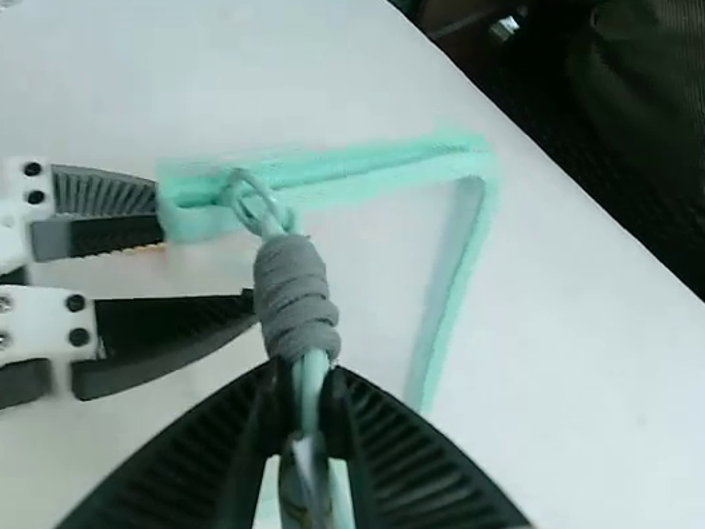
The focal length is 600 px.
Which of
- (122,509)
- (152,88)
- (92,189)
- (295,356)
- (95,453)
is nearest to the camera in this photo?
(122,509)

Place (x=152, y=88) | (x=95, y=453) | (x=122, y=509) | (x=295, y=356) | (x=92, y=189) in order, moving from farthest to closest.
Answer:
(x=152, y=88)
(x=95, y=453)
(x=92, y=189)
(x=295, y=356)
(x=122, y=509)

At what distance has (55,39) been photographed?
438mm

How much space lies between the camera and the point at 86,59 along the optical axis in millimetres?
438

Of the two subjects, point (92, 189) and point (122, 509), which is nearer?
point (122, 509)

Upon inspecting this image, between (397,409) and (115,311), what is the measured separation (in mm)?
118

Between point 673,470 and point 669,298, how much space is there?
0.137 metres

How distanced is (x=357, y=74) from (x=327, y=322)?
1.340 feet

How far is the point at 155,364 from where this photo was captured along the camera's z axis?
199mm

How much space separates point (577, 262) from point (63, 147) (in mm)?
386

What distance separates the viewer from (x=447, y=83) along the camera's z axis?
53.6 cm

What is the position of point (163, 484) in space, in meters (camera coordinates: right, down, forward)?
(-0.030, 0.035, 0.094)

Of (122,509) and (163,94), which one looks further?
(163,94)

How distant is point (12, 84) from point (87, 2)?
98mm

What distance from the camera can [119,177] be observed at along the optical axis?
221 millimetres

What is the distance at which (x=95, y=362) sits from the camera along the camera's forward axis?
18.4 centimetres

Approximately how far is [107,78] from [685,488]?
49.4cm

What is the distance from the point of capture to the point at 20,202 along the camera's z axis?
7.52 inches

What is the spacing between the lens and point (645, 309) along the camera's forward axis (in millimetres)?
482

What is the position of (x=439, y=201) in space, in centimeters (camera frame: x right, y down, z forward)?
(6.7, -4.9, 47.4)

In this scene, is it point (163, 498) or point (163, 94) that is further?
point (163, 94)

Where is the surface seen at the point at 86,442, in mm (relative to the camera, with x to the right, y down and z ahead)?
(-145, 97, 322)

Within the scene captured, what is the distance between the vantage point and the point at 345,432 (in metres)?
0.114
